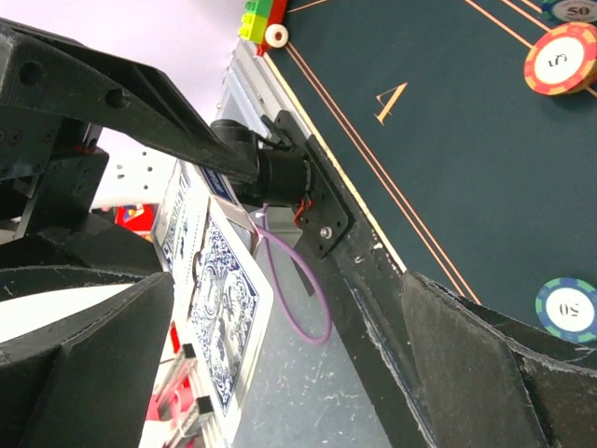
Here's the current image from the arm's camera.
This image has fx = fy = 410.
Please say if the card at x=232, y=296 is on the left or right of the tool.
Left

